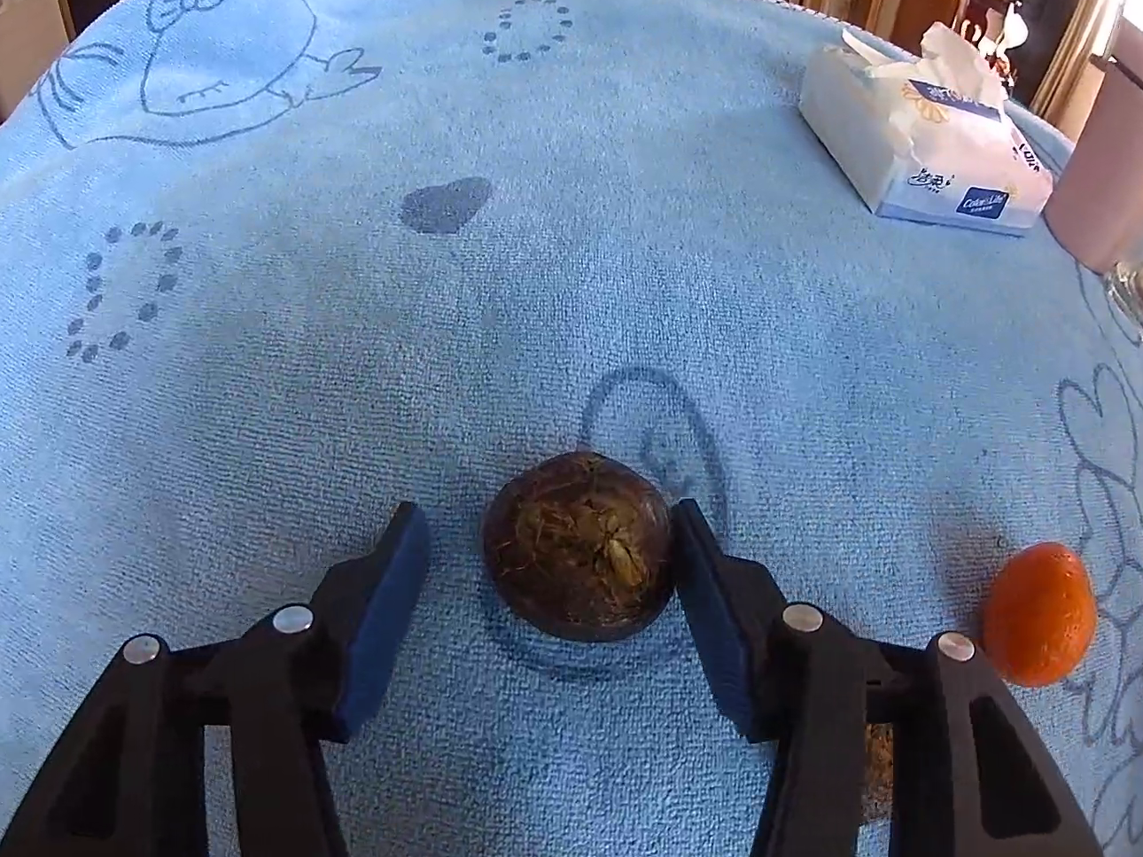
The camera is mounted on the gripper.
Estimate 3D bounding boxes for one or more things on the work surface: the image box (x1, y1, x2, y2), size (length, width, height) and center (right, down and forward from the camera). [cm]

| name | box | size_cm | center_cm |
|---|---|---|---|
| dark brown round fruit | [482, 452, 673, 642] | [3.9, 3.6, 2.1] | [0.2, 2.6, 11.2] |

